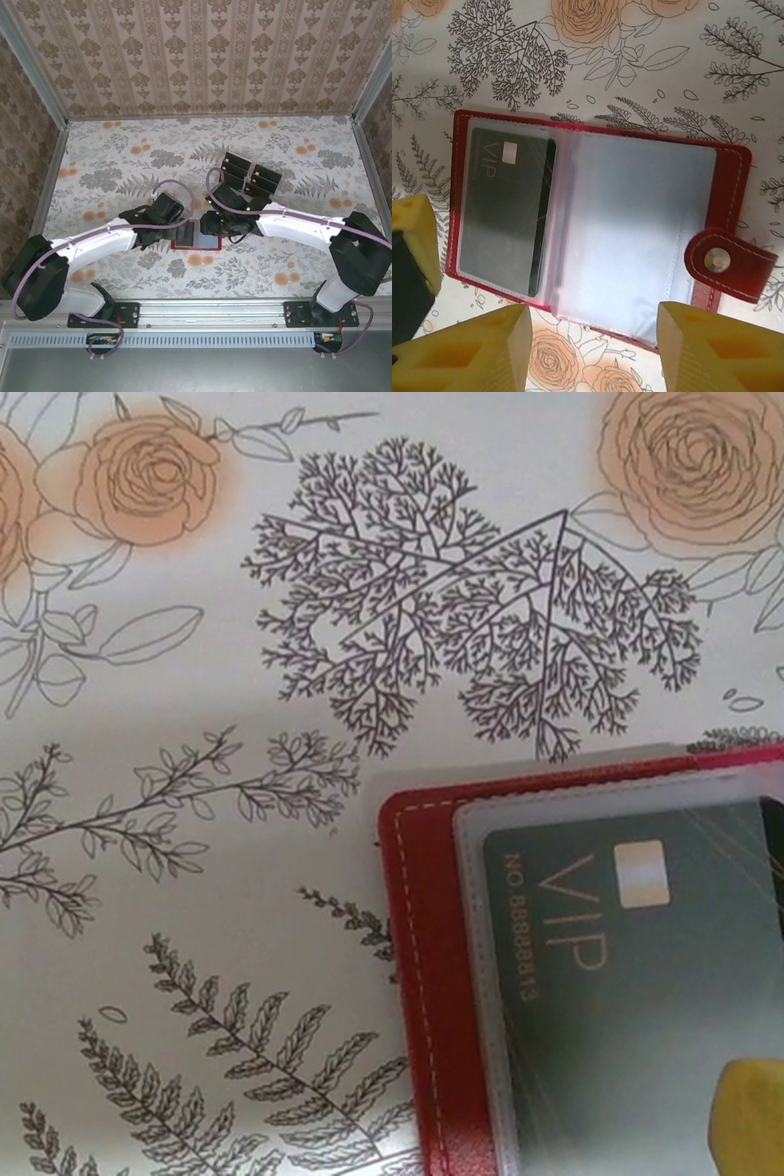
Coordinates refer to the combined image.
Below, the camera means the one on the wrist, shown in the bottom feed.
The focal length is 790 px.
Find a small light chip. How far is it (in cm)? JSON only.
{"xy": [645, 871], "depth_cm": 13.4}
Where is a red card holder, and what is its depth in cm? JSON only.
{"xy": [429, 993], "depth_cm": 13.5}
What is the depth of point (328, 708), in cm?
14.6
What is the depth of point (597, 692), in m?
0.146
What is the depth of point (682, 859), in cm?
13.4
